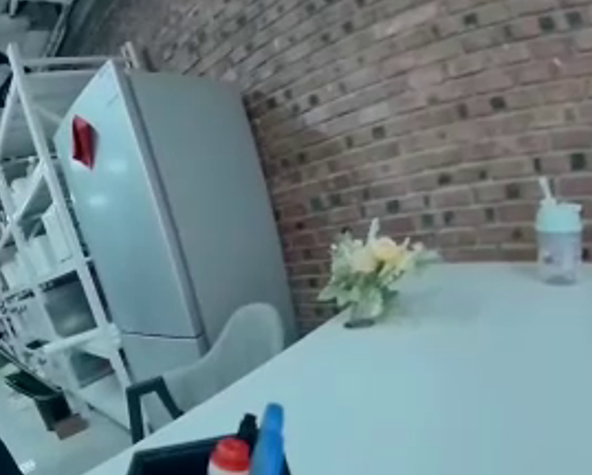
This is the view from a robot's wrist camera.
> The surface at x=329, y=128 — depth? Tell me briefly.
Close to 124.4 cm.
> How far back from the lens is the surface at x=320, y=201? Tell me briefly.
Roughly 131.7 cm from the viewpoint.
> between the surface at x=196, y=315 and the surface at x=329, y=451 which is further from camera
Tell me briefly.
The surface at x=196, y=315 is farther.
